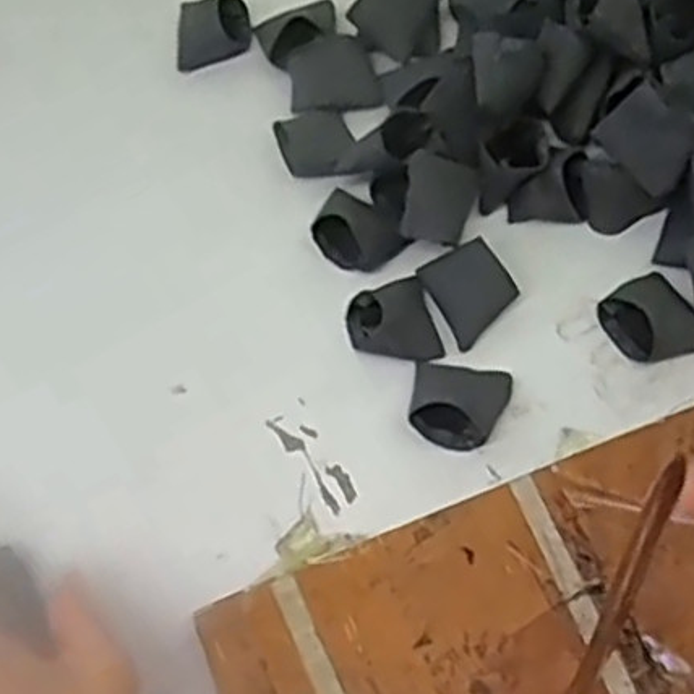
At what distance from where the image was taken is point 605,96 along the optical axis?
1.468ft

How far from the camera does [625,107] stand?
41.3cm

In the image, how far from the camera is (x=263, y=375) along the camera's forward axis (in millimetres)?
437

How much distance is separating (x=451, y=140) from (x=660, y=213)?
0.332 feet

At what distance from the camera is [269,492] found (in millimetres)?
413

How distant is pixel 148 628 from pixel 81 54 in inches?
12.18

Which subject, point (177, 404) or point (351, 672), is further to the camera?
point (177, 404)

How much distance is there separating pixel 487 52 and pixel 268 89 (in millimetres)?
122

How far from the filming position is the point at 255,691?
0.363m

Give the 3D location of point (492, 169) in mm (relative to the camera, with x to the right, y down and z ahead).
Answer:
(64, -78, 441)

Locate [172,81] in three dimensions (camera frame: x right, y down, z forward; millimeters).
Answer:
(-85, -130, 517)

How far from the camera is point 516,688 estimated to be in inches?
13.96

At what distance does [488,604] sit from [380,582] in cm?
4.3

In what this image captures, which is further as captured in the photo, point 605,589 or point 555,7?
point 555,7

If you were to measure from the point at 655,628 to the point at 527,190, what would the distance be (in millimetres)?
199

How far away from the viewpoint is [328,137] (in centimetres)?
49.4

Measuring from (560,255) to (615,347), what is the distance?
0.051m

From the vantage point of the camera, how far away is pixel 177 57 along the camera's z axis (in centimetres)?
52.2

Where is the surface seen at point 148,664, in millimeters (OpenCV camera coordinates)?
(-76, 121, 380)

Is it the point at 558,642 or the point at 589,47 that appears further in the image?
the point at 589,47

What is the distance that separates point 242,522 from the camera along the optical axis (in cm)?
40.7
